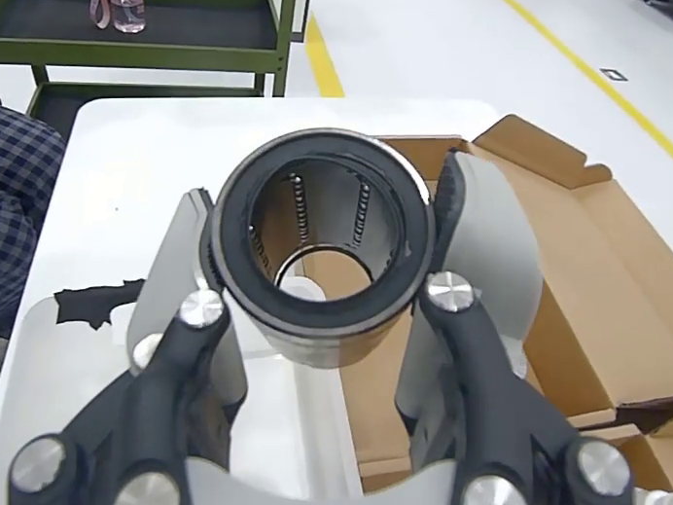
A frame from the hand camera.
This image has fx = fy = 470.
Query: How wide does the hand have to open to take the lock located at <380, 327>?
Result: I can't tell, because I don't see any lock.
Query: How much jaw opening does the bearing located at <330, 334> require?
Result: 0.051 meters.
